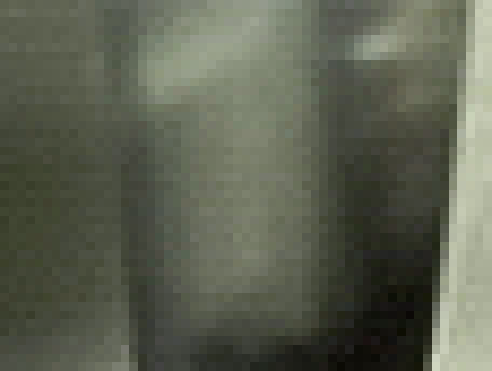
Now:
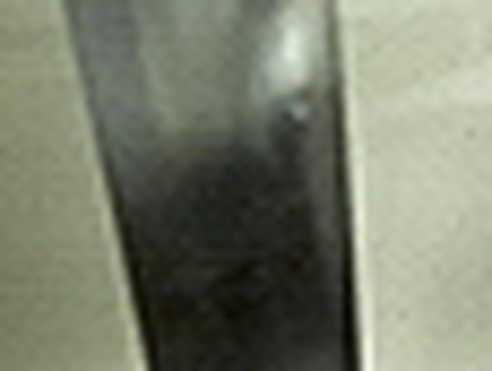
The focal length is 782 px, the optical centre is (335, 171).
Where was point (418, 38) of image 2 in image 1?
out of view
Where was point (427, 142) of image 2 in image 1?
out of view
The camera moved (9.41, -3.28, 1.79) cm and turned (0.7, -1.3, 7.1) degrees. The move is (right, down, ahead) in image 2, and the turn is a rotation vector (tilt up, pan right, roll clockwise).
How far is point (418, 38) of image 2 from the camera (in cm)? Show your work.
Match in image 1: out of view, so can't triangulate
Depth by eye ≈ 72.8 cm
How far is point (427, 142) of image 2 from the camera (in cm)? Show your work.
Match in image 1: out of view, so can't triangulate
Depth by eye ≈ 75.7 cm
